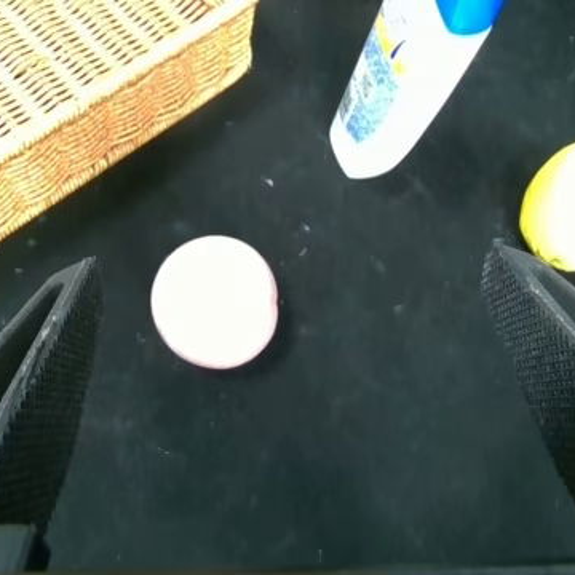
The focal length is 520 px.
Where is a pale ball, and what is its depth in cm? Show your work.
Position in the image: (213, 302)
Edges: (214, 235), (214, 369)
Size in pixels = 369 - 235 = 134 px
True size ≈ 6.8 cm
Distance from the camera = focal length · true size / size in pixels = 520 · 6.8 / 134 = 26.4 cm
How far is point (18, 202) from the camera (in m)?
0.279
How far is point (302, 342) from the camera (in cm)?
29.2
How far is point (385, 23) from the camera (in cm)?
24.3
